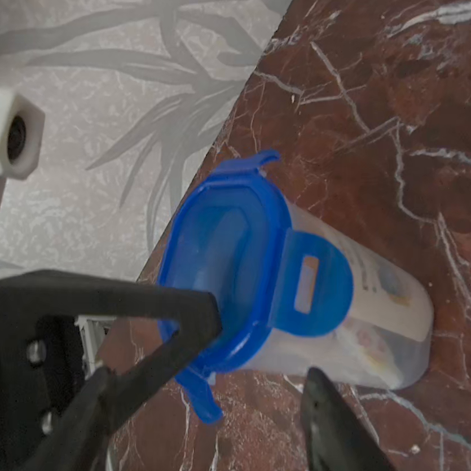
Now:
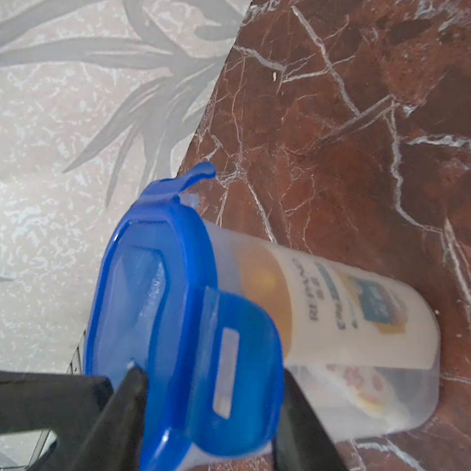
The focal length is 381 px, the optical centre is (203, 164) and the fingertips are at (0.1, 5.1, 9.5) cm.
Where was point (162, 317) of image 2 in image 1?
[244, 252]
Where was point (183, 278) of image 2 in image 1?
[266, 222]
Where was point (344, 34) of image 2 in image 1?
[358, 67]
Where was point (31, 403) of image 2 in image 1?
[165, 297]
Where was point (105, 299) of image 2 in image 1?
[177, 248]
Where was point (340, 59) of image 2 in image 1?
[353, 87]
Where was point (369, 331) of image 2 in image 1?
[384, 297]
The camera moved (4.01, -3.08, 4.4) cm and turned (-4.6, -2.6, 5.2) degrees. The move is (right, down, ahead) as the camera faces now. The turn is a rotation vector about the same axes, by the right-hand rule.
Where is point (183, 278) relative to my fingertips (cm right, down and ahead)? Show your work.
In image 1: (266, 222)
Lens distortion: small
With the camera's turn undone = (266, 222) rotated by (4.6, 2.6, -5.2) degrees = (287, 185)
Parallax in x = 287 - 183 = 104 px
Pixels from centre = 287 - 203 = 84 px
Depth = (focal length * move right - pixels from centre * move ahead) / parallax = (381 * 4.01 - 84 * 4.4) / 104 = (1527.81 - 369.6) / 104 = 1158.21 / 104 = 11.1 cm
Right of the camera ≈ -0.6 cm
Down from the camera ≈ 3.1 cm
Offset = (right, down, depth) - fingertips = (-0.6, 3.1, 11.1) - (0.1, 5.1, 9.5) = (-0.7, -2.0, 1.6) cm
Between the fingers? no
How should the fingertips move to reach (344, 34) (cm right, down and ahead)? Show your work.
In image 1: (358, 67)
Lens distortion: small
With the camera's turn undone = (358, 67) rotated by (4.6, 2.6, -5.2) degrees = (372, 16)
Parallax in x = 372 - 344 = 28 px
Pixels from centre = 372 - 203 = 169 px
Depth = (focal length * move right - pixels from centre * move ahead) / parallax = (381 * 4.01 - 169 * 4.4) / 28 = (1527.81 - 743.6) / 28 = 784.21 / 28 = 28.0 cm
Right of the camera ≈ 10.5 cm
Down from the camera ≈ -9.0 cm
Offset = (right, down, depth) - fingertips = (10.5, -9.0, 28.0) - (0.1, 5.1, 9.5) = (10.4, -14.1, 18.5) cm
Between the fingers? no
